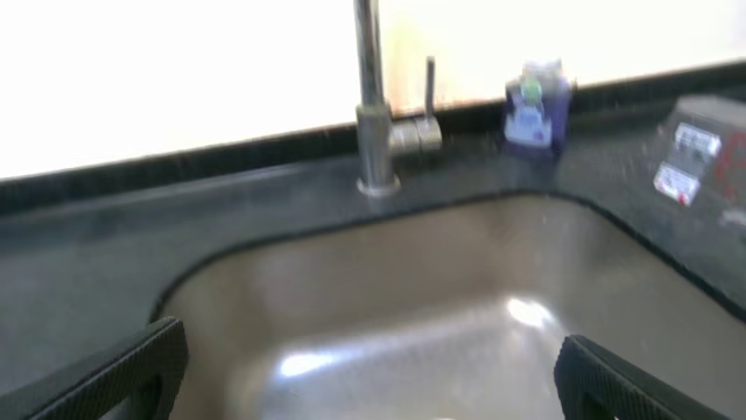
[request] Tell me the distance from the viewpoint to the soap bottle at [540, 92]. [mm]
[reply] It's 475mm away.
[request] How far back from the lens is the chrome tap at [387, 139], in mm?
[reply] The depth is 410mm.
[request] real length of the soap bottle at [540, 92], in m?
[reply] 0.116m.
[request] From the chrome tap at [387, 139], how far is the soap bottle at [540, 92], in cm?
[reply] Approximately 21.7cm.
